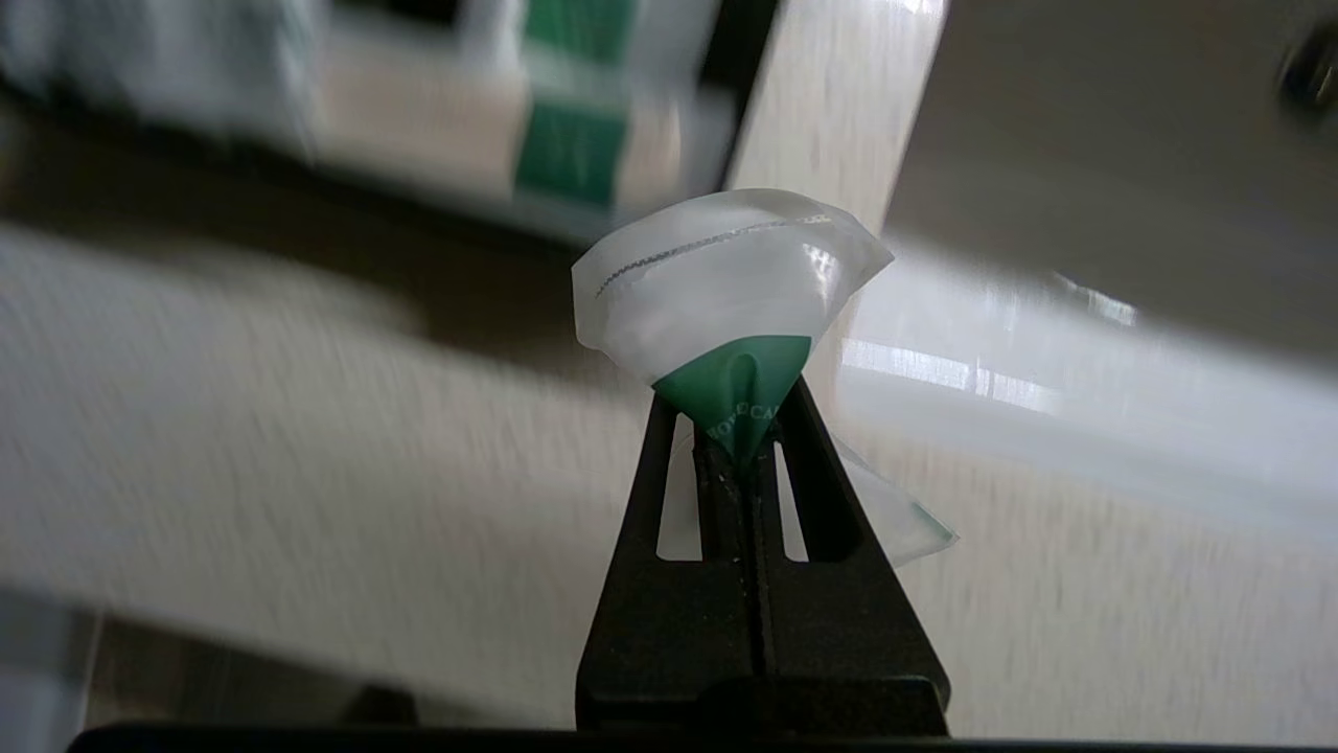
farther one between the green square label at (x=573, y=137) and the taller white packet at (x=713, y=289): the green square label
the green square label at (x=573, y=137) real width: 1 inch
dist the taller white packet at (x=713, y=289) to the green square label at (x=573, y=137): 3 inches
